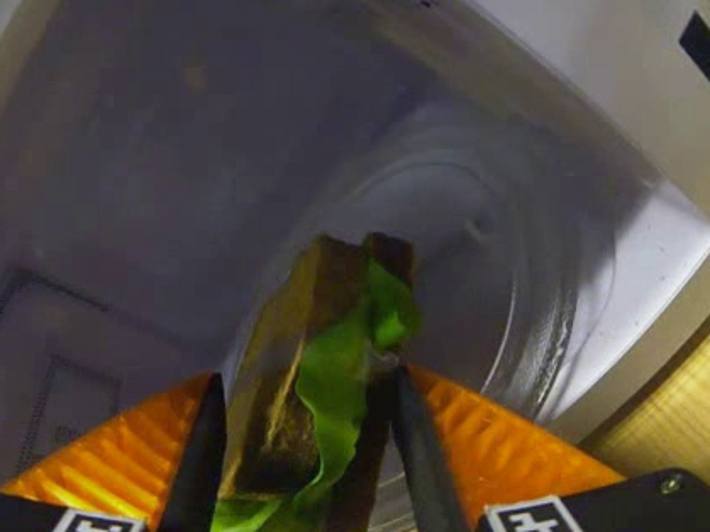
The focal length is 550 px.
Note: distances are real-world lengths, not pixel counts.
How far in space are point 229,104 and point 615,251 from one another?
208 mm

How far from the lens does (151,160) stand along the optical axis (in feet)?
0.934

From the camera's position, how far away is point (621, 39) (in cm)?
9.4

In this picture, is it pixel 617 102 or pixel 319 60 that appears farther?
pixel 319 60

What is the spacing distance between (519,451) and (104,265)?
287 millimetres

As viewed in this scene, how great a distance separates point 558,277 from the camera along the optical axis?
6.87 inches

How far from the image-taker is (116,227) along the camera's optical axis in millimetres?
306

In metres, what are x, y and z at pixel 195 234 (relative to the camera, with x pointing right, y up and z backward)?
(-0.094, 0.020, -0.321)

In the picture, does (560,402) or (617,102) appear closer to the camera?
(617,102)

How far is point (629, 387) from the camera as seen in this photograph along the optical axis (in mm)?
165

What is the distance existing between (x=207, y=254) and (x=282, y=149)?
9.0 cm

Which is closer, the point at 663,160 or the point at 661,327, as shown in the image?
the point at 663,160

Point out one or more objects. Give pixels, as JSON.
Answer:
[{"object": "food", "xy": [316, 373]}, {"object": "glass turntable", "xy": [544, 238]}]

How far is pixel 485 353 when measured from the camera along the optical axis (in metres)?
0.190

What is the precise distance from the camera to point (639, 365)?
0.158 m

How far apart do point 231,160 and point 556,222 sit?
185mm

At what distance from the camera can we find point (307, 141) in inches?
11.64

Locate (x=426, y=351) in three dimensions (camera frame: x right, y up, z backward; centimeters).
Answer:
(2.8, -3.9, -21.7)
